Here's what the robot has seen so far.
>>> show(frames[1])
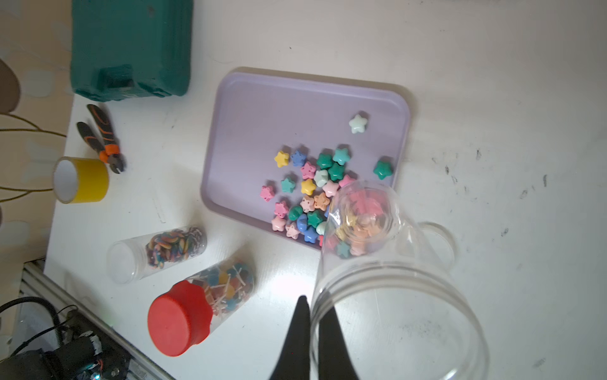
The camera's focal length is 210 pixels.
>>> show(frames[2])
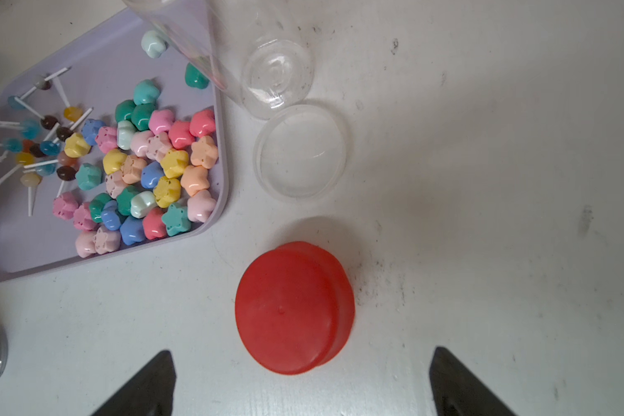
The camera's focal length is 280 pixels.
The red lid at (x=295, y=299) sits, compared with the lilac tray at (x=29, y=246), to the right in the photo.
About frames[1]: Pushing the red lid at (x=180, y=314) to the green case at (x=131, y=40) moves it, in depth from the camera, farther
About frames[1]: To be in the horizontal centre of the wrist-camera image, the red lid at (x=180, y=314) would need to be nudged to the right.
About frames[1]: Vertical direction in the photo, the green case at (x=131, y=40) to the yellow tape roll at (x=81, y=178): down.
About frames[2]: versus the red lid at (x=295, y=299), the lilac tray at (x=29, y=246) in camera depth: farther
